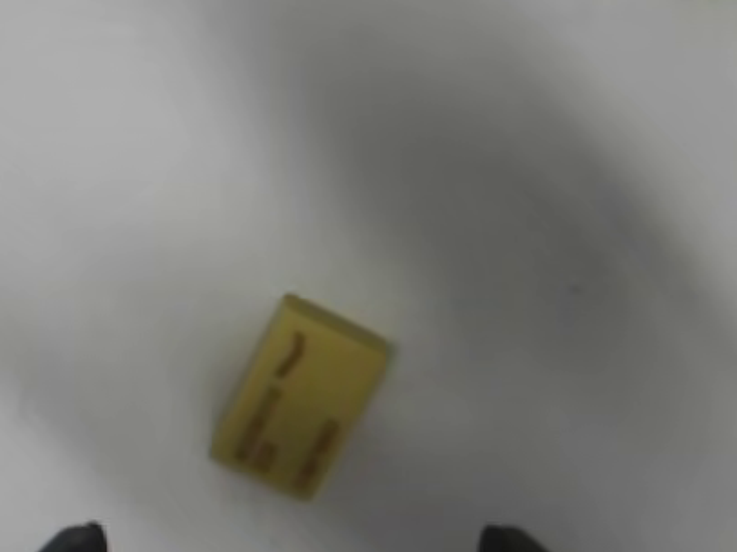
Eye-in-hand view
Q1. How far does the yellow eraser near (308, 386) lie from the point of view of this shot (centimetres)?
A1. Approximately 16.4cm.

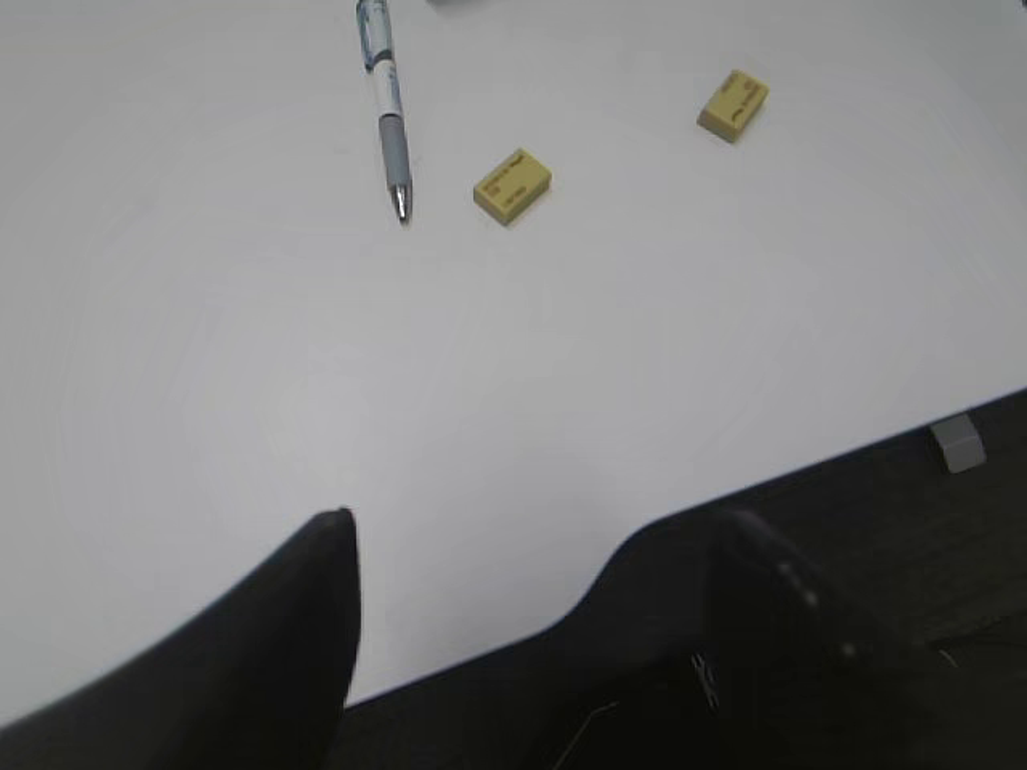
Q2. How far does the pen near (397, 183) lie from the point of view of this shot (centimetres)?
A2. Approximately 36.2cm.

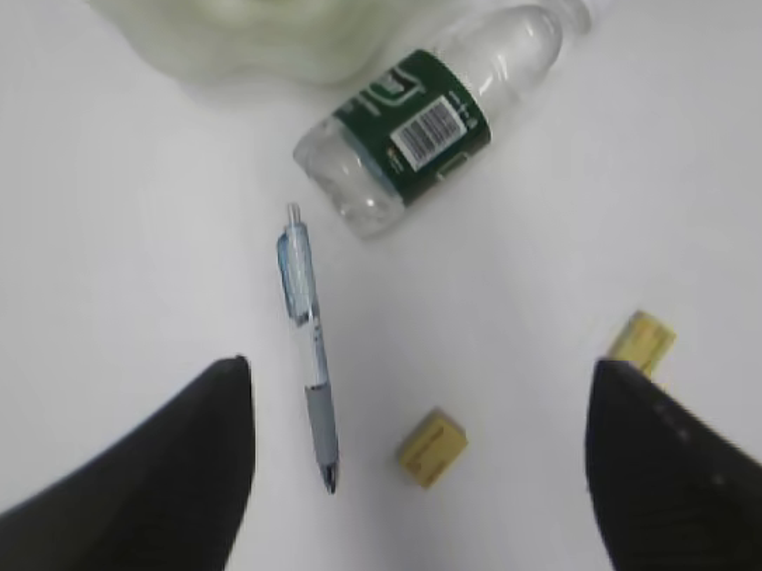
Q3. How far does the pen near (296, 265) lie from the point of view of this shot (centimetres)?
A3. Approximately 34.8cm.

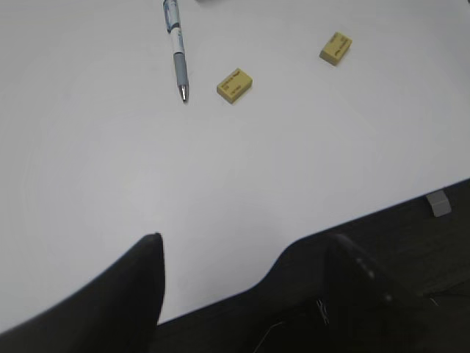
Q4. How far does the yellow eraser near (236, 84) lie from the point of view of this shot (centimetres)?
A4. Approximately 36.1cm.

